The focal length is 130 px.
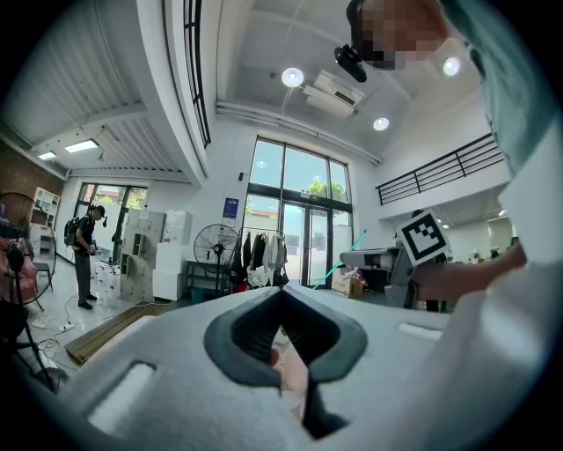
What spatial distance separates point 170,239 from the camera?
202.7 centimetres

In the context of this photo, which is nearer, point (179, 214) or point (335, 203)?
point (179, 214)

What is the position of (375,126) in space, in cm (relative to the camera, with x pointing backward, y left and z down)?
(-311.4, -303.3, -306.6)

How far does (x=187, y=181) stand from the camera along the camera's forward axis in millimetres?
2545

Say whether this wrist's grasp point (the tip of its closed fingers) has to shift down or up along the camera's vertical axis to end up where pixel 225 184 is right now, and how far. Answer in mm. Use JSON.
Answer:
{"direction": "up", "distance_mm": 923}

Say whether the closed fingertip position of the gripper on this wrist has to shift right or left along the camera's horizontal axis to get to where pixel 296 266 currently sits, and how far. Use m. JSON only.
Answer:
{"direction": "right", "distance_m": 0.408}

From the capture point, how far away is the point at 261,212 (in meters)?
3.289

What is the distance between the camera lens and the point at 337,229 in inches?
153.36

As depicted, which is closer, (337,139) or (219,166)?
(219,166)

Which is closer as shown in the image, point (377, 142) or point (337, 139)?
point (337, 139)

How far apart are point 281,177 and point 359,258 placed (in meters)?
3.641

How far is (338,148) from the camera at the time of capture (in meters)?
4.164

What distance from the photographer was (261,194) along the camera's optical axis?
332.5cm

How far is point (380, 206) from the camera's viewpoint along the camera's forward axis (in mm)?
4283

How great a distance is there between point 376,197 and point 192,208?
5.878m

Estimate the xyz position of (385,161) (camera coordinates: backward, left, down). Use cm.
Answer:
(-408.3, -412.8, -237.5)

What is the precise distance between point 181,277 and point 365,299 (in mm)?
3887

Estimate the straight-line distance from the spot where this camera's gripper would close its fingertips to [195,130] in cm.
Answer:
243.0

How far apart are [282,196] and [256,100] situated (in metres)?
3.362

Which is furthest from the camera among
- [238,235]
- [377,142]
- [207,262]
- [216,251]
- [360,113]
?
[377,142]

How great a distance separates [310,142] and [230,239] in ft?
12.330

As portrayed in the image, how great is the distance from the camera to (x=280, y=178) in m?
3.605

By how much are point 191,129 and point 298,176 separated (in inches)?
118.16

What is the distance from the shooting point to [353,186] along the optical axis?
164.27 inches

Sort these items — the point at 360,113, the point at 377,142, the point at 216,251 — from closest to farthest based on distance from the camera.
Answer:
the point at 216,251 → the point at 360,113 → the point at 377,142

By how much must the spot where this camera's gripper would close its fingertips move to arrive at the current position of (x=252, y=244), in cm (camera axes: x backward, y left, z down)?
(-263.6, 60.8, 41.9)

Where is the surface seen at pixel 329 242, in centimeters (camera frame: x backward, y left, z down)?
(-372.6, -145.0, 60.3)
